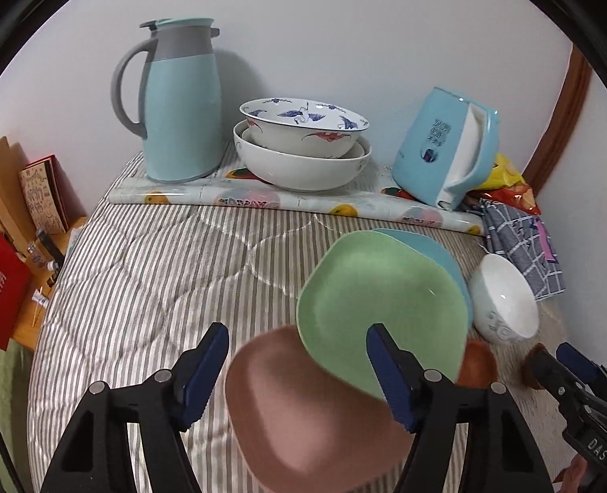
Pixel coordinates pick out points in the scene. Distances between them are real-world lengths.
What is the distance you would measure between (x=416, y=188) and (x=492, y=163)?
14.4 cm

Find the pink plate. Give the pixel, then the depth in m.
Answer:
[314,424], 0.156 m

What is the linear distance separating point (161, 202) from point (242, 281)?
0.529 feet

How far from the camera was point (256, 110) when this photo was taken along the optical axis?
33.1 cm

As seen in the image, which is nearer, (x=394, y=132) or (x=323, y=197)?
(x=323, y=197)

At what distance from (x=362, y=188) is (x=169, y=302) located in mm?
319

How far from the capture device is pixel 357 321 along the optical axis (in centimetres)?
19.2

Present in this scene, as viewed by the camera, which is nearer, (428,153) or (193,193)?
(193,193)

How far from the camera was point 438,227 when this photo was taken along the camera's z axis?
1.132 feet

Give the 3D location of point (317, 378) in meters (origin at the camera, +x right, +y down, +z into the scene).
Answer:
(0.012, 0.108, 0.180)

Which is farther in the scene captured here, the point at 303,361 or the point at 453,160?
the point at 453,160

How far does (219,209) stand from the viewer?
0.296 meters

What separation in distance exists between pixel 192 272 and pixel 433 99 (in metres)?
0.421

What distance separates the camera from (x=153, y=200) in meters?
0.274

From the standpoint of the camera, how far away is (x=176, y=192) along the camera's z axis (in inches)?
10.94

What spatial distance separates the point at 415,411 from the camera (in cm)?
5.8

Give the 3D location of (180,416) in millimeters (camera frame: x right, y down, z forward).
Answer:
(-35, 48, 51)

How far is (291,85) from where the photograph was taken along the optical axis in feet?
1.165
